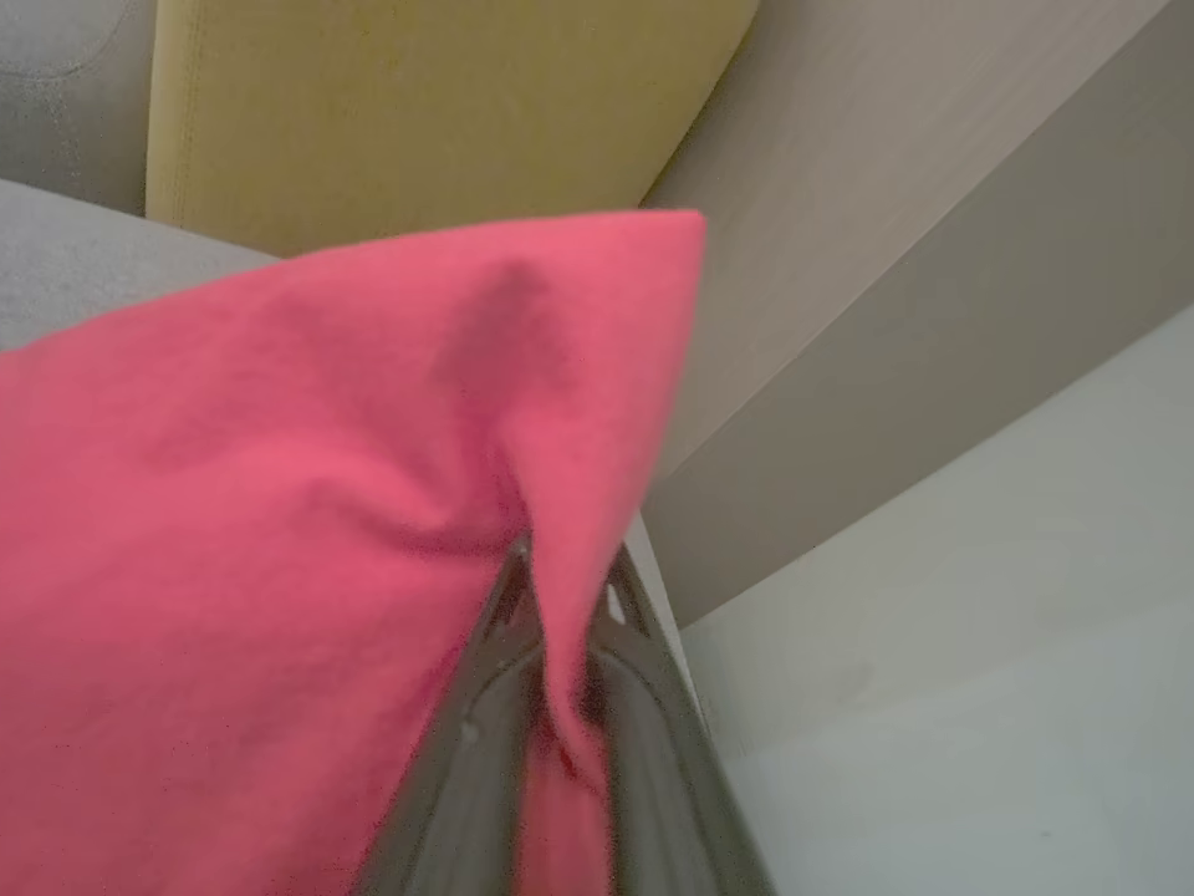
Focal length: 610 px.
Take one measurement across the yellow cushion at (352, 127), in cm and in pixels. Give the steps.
Actual span ≈ 32.8 cm
Edge pixels: (151, 127), (687, 127)
Span in pixels = 687 − 151 = 536 px
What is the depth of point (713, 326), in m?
0.398
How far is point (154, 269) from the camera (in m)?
0.278
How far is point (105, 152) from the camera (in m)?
0.397
